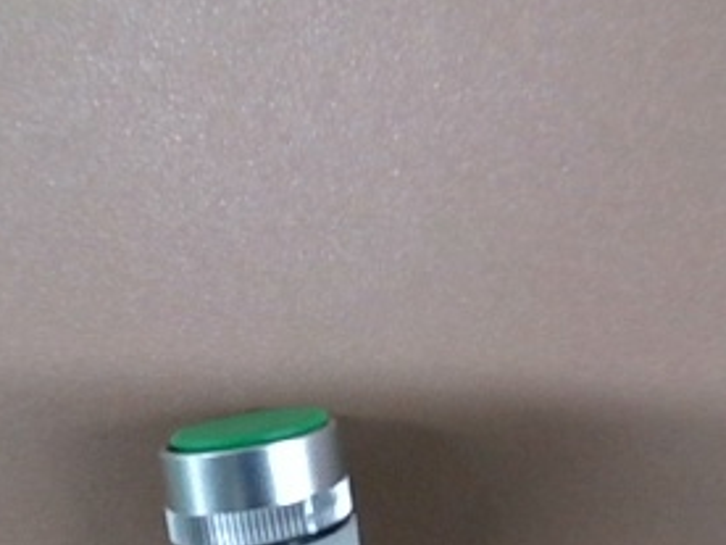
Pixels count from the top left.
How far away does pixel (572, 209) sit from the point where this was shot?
166 mm
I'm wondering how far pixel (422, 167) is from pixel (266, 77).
28 mm
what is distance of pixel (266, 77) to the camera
164 mm
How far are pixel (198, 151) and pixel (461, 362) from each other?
54 mm
